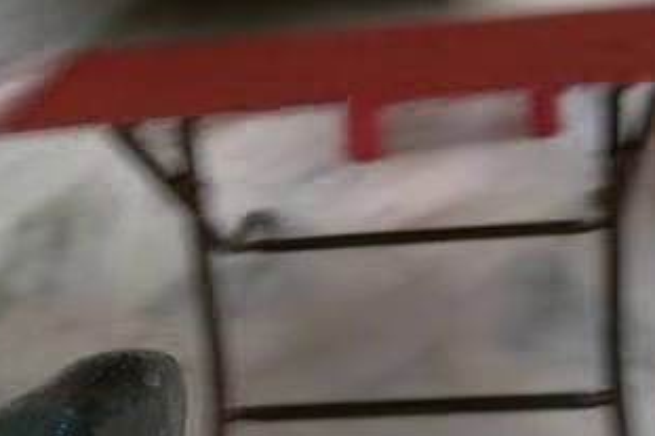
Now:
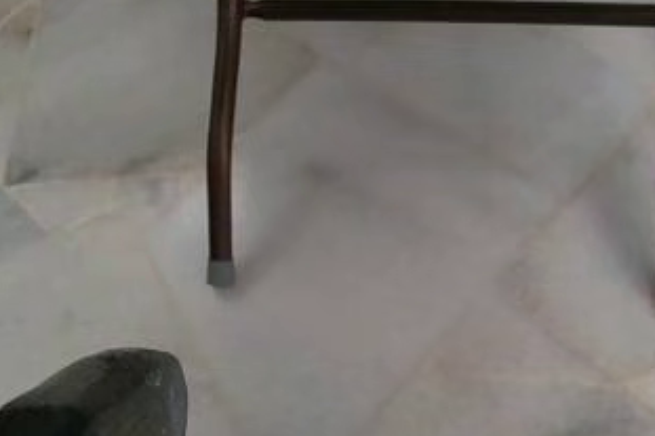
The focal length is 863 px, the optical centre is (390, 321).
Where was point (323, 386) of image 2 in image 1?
out of view
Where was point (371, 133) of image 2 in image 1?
out of view
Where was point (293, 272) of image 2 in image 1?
out of view
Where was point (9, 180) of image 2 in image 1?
out of view
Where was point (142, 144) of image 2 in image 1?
out of view
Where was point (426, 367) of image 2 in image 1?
out of view
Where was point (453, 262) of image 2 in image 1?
out of view
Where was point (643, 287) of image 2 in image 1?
out of view
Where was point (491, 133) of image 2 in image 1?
out of view
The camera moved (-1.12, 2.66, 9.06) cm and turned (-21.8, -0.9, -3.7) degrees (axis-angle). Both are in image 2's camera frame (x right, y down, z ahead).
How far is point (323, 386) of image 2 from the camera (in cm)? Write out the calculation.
Match in image 1: out of view, so can't triangulate
Depth by eye ≈ 75.3 cm
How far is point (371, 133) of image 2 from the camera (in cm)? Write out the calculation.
Match in image 1: out of view, so can't triangulate
Depth by eye ≈ 83.9 cm
